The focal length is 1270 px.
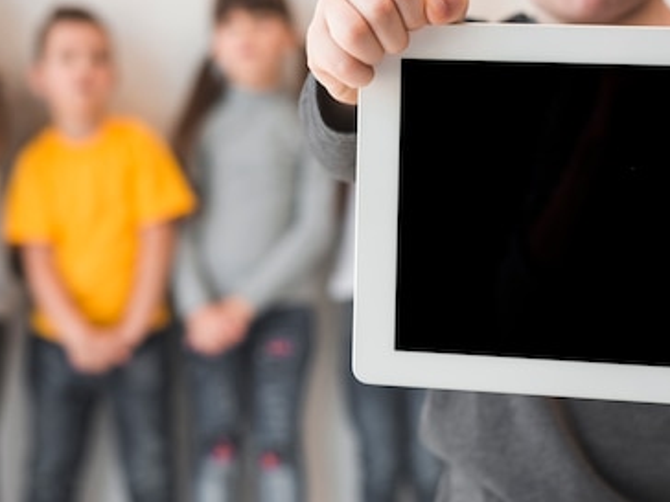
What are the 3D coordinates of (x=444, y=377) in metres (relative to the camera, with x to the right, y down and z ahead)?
(0.07, 0.08, 0.77)

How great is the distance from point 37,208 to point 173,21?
1.42ft

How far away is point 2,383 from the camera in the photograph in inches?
92.9

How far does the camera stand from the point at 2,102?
2.30 metres

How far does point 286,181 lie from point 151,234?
10.2 inches

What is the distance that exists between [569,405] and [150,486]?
60.2 inches

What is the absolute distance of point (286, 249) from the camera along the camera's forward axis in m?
2.24

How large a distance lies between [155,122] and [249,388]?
53cm

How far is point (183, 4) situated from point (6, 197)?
0.48m

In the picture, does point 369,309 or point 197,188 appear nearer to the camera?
point 369,309

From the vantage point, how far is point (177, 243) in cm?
228

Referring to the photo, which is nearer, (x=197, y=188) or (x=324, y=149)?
(x=324, y=149)

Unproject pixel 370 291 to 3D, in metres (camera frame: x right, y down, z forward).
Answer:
(0.02, 0.02, 0.78)

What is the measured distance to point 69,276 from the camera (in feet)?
7.44

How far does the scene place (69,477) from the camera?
7.54 ft

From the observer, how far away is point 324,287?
2.37m

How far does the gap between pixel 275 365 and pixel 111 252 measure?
35cm

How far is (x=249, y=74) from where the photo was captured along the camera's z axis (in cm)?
225

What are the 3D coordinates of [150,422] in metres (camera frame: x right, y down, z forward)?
(-0.33, 0.31, 2.28)

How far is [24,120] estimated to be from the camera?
237 centimetres
